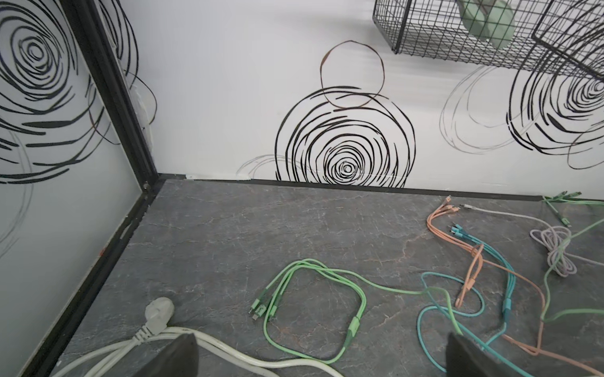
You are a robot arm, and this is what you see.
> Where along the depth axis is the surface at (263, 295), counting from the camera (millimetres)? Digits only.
395
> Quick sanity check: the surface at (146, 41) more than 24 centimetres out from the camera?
Yes
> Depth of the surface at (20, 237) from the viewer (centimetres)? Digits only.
36.2
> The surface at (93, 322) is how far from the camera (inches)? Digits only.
14.3
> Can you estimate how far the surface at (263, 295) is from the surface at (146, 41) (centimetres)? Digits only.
44.5
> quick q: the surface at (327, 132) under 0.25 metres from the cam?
No
